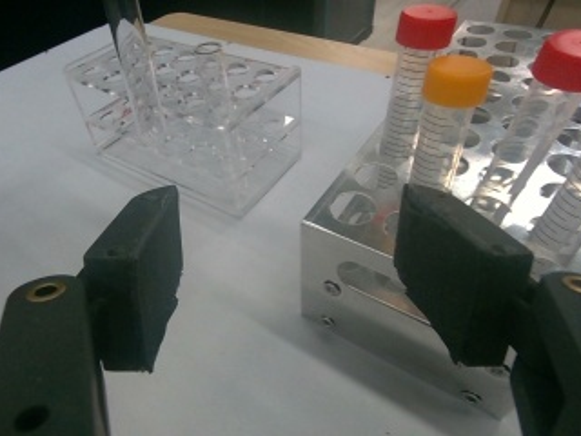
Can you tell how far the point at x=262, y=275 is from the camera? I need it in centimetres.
23.3 centimetres
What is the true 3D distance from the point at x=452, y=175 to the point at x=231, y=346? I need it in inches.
5.2 inches
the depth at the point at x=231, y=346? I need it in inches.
7.9 inches
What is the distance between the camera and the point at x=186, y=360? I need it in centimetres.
19.5 centimetres
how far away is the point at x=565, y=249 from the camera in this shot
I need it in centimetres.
14.8 centimetres
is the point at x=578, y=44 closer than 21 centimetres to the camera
Yep
